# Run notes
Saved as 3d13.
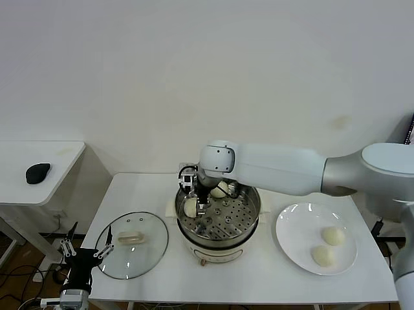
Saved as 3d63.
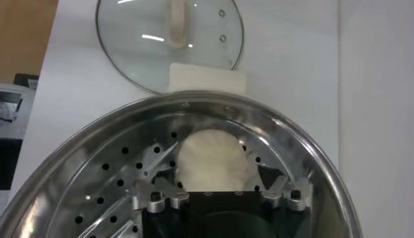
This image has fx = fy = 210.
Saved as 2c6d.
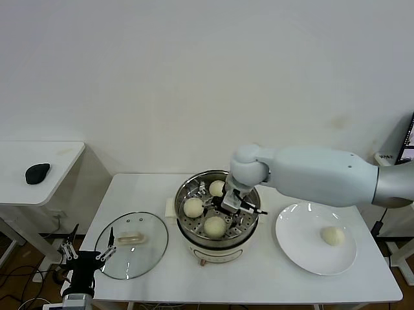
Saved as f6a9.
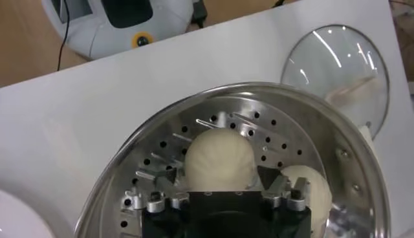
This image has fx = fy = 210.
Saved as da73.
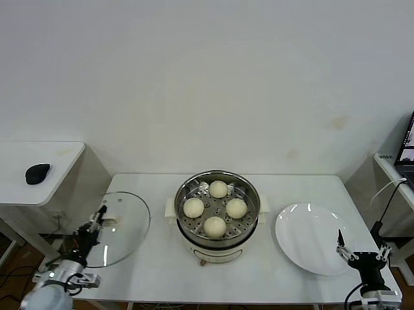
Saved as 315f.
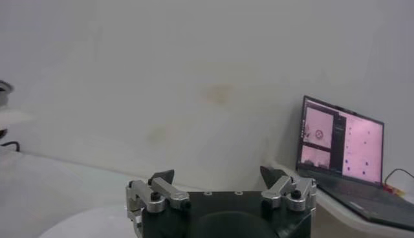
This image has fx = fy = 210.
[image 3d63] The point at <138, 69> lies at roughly 39 cm from the camera.
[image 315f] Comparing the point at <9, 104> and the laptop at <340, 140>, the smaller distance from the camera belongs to the point at <9, 104>.
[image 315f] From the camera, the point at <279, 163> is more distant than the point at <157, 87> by 12 cm.
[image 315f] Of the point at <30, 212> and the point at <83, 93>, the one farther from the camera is the point at <83, 93>.
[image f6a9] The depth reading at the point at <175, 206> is 15 cm.
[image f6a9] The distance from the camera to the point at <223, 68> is 40 cm.
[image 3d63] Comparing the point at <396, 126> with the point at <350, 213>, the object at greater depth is the point at <396, 126>.
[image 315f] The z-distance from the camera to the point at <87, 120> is 62 cm.
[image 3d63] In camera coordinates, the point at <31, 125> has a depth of 35 cm.
